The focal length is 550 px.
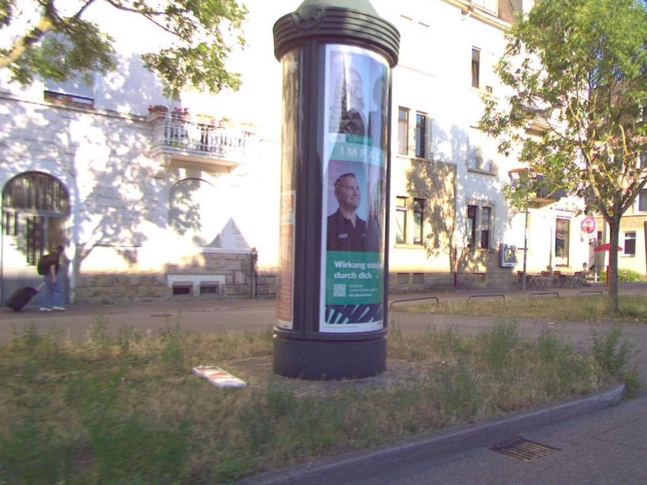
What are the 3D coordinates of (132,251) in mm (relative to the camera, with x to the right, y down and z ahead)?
(-5253, 270, 16077)

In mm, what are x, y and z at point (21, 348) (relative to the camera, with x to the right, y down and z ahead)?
(-3882, 1343, 7625)

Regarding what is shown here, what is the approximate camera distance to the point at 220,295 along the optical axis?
1742cm

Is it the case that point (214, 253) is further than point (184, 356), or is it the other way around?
point (214, 253)

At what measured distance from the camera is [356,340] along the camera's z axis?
6793 mm

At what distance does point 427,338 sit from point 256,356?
9.91 ft

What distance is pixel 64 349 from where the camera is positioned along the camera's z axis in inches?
305

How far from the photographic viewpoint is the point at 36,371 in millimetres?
6041

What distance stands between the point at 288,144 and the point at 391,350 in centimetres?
349

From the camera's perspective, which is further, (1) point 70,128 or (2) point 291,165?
(1) point 70,128

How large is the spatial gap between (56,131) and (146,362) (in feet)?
33.1

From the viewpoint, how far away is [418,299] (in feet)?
59.4

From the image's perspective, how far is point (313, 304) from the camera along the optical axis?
22.2 ft

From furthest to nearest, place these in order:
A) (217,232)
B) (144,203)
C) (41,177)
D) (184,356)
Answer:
(217,232) → (144,203) → (41,177) → (184,356)

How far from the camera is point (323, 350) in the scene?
6.67 metres

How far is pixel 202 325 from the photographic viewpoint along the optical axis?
11.8 m

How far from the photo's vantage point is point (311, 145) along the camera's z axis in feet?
22.5

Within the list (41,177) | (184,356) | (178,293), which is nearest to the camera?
(184,356)

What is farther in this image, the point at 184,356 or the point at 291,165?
the point at 184,356

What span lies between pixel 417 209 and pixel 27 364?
56.5 feet

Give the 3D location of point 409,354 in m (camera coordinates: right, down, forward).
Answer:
(1.32, 1.63, 8.18)

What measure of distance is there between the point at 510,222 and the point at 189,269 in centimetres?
1515

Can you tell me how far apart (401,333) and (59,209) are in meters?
10.4
